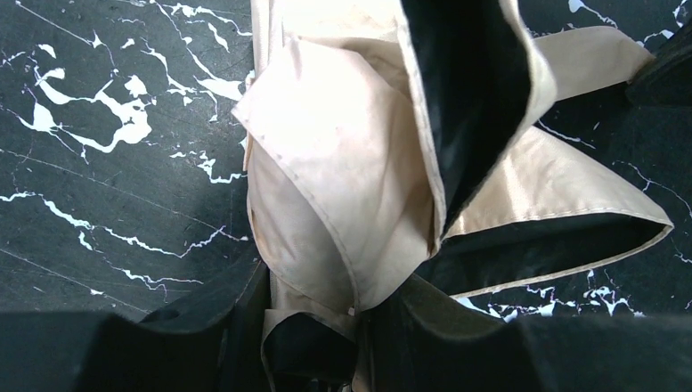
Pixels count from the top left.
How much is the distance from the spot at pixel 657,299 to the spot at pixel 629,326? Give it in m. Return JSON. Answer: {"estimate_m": 0.231}
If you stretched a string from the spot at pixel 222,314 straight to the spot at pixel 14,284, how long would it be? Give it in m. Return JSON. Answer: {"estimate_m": 0.117}
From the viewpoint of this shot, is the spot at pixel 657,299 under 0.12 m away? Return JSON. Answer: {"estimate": false}
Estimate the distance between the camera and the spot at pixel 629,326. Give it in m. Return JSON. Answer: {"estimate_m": 0.034}
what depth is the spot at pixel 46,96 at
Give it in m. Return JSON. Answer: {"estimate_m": 0.131}
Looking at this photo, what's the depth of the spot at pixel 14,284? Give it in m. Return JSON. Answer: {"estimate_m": 0.134}
